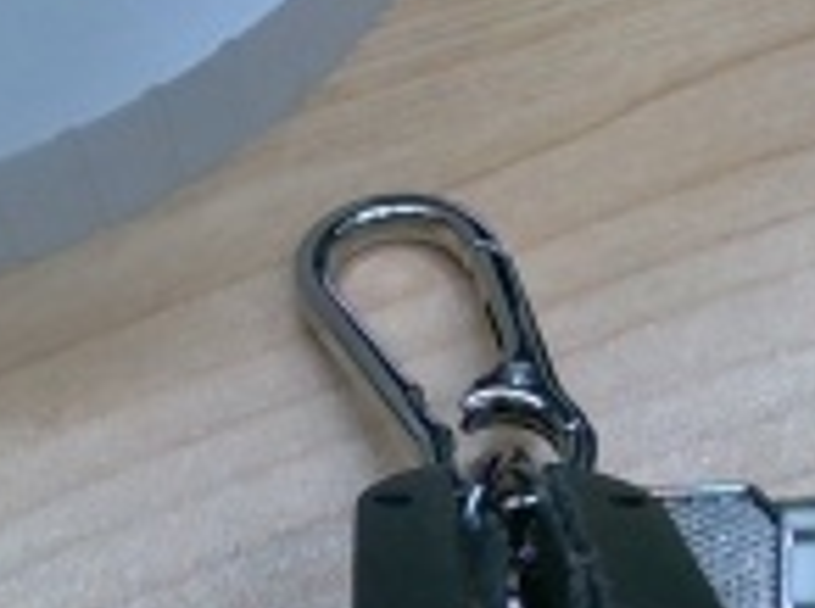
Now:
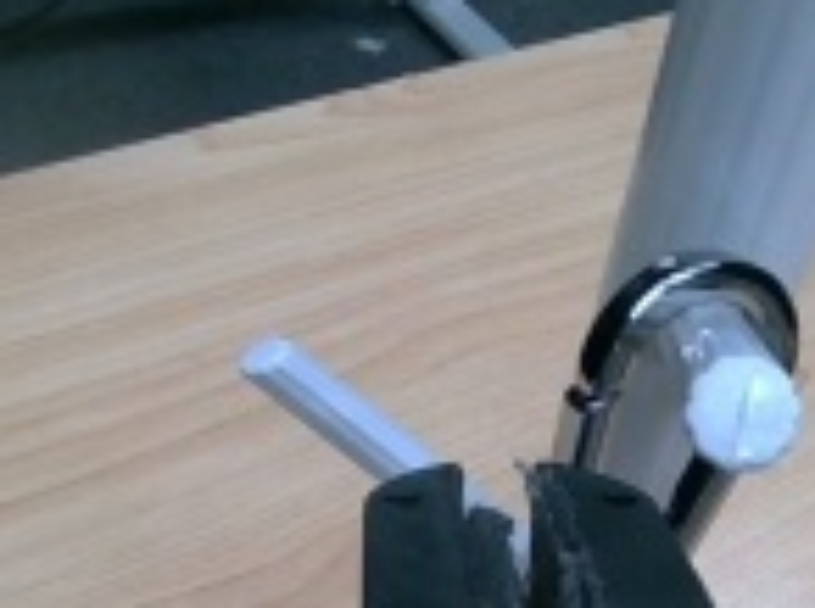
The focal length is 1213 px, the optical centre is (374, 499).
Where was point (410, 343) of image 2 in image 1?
out of view
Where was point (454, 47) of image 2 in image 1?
out of view
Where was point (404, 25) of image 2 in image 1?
out of view
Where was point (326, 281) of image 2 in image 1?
out of view
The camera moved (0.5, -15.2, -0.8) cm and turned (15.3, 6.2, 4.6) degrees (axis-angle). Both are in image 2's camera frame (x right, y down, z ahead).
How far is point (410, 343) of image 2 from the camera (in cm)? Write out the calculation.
Match in image 1: out of view, so can't triangulate
Depth by eye: about 32.0 cm
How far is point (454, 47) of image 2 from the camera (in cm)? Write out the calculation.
Match in image 1: out of view, so can't triangulate
Depth by eye: about 164.9 cm
